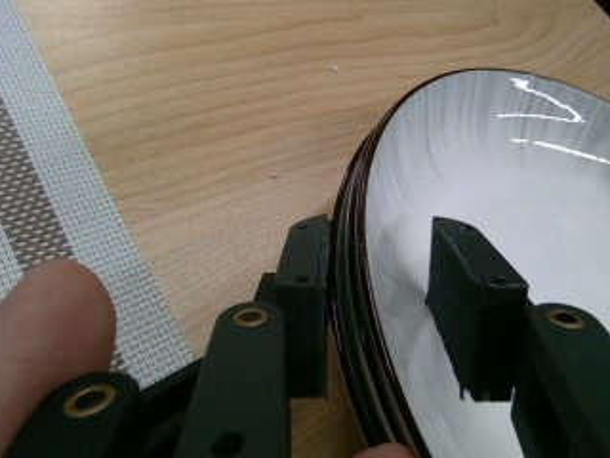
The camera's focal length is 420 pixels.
[INFO] far object the plate at pixel <551, 208> vs the spot at pixel <109, 226>: plate at pixel <551, 208>
[INFO] measured depth of the spot at pixel <300, 378> (cm): 7.6
[INFO] the spot at pixel <185, 226> minus the spot at pixel <349, 363> depth (cm): 4.8
[INFO] measured depth of the spot at pixel <386, 25> (cm): 22.4
[INFO] the spot at pixel <399, 67> distance to camera (cm): 21.0
